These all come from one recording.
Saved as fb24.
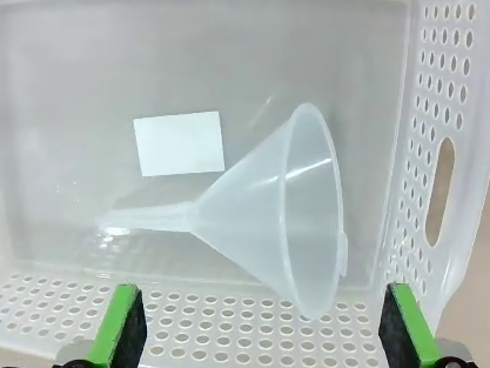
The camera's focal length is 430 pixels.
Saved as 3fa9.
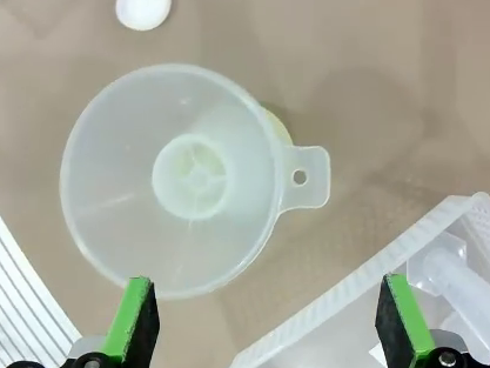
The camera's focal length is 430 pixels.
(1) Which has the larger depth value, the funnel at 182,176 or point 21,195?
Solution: point 21,195
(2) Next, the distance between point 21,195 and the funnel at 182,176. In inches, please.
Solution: approx. 11.5 inches
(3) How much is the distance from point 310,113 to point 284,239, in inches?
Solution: approx. 4.7 inches
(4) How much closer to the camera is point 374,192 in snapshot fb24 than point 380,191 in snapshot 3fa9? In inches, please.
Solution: 5.0 inches
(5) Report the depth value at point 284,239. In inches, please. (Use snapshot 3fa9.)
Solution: approx. 15.5 inches
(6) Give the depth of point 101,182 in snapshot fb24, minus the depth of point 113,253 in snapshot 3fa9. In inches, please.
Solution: 2.7 inches
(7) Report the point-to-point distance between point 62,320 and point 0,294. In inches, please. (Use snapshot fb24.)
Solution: approx. 2.2 inches
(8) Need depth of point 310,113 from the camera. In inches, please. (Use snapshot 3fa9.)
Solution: approx. 14.9 inches
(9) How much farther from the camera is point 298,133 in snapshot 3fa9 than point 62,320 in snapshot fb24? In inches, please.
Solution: 5.7 inches
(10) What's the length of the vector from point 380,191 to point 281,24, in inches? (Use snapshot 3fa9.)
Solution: approx. 7.0 inches
